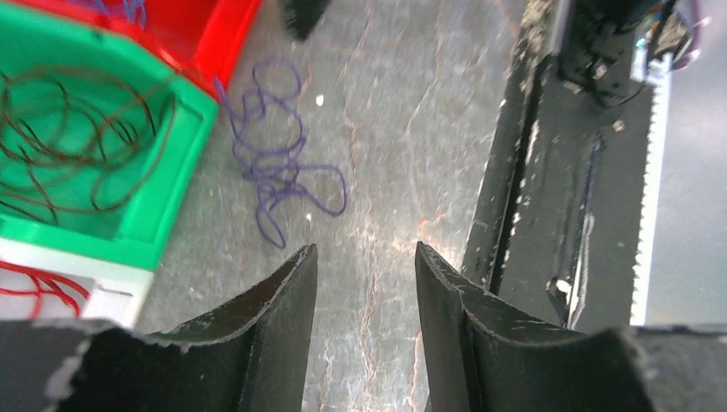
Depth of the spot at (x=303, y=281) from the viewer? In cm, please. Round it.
11 cm
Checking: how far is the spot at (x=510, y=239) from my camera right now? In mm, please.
303 mm
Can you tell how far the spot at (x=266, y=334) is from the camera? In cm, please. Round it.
7 cm
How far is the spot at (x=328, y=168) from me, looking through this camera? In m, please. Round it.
0.30 m
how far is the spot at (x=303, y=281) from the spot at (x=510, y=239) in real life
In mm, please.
234 mm
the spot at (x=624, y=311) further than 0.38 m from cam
no
